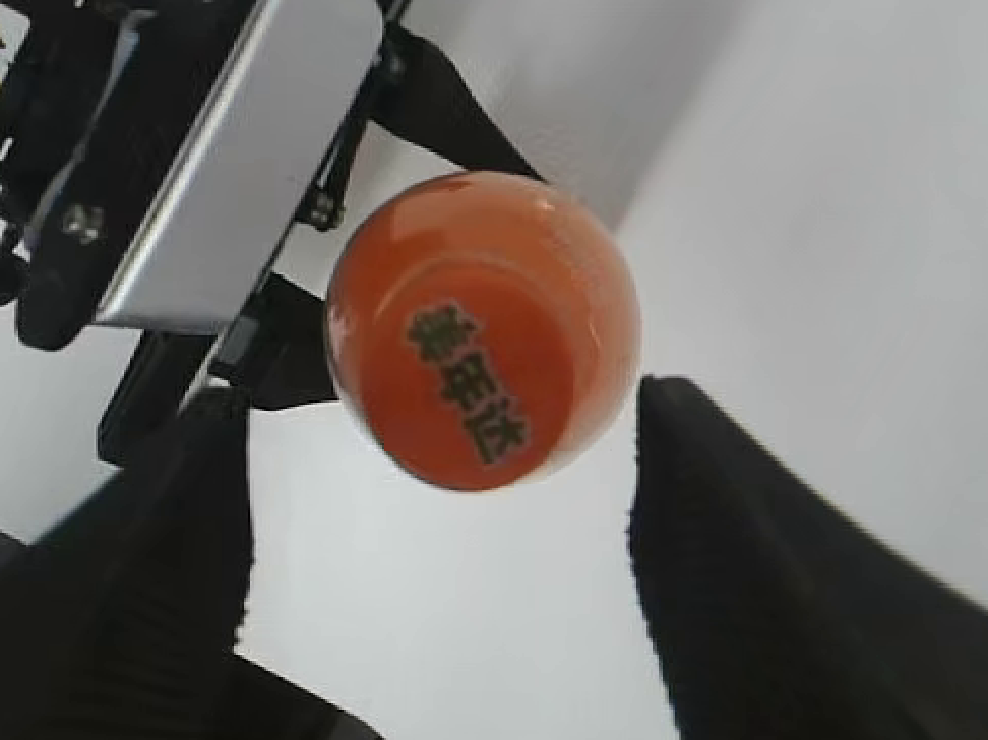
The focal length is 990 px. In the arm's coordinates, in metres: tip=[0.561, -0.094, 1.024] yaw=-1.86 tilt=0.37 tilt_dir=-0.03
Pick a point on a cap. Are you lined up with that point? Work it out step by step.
Cap: at (484, 330)
Spot straight below the gripper: (446, 455)
Gap right in the image ~ 0.005 m
Gap up in the image ~ 0.016 m
Image right, in the arm's axes = (cos(yaw), sin(yaw)) = (cos(-1.86), sin(-1.86)) = (-0.285, -0.958)
Image up, in the arm's axes = (-sin(yaw), cos(yaw)) = (0.958, -0.285)
Move = gap right * image right + gap up * image up = 0.005 * (-0.285, -0.958) + 0.016 * (0.958, -0.285) = (0.014, -0.009) m
Target = tip + move = (0.561, -0.094) + (0.014, -0.009) = (0.575, -0.103) m
Distance to move = sqrt(0.014**2 + (-0.009)**2) = 0.017 m
Lined up (within 0.02 m)? 0.017 < 0.02, so yes
